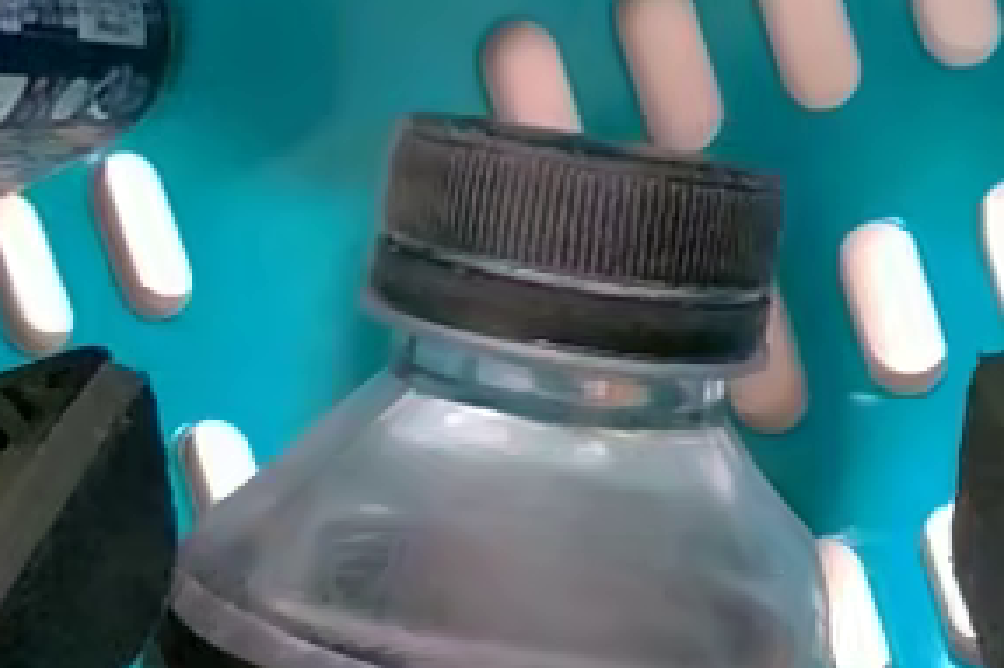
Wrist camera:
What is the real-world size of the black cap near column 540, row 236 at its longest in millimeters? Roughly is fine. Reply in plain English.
Approximately 38 mm.
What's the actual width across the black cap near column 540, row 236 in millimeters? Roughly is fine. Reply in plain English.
I'd put it at 19 mm.
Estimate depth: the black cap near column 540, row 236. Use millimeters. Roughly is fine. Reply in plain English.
Estimated at 123 mm.
